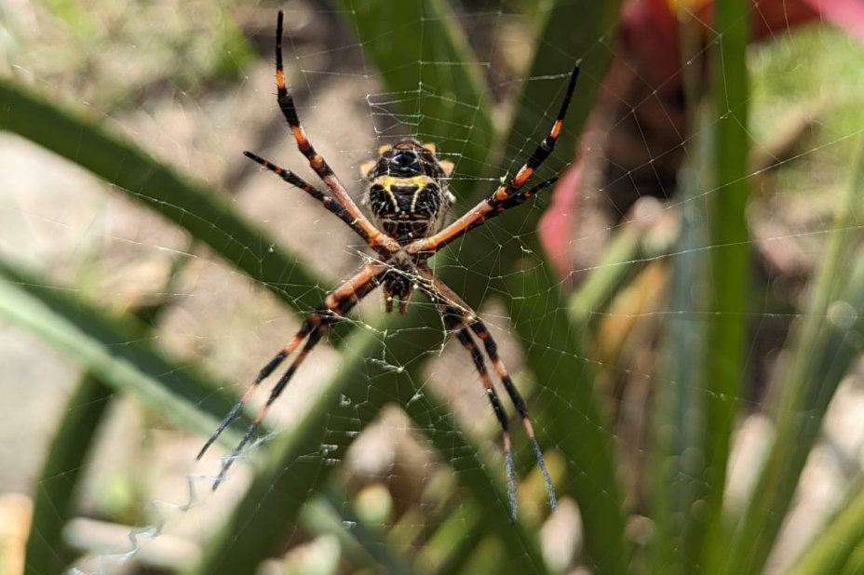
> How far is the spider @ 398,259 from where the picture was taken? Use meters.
0.146 meters
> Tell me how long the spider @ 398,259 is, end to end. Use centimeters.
5.8 centimeters
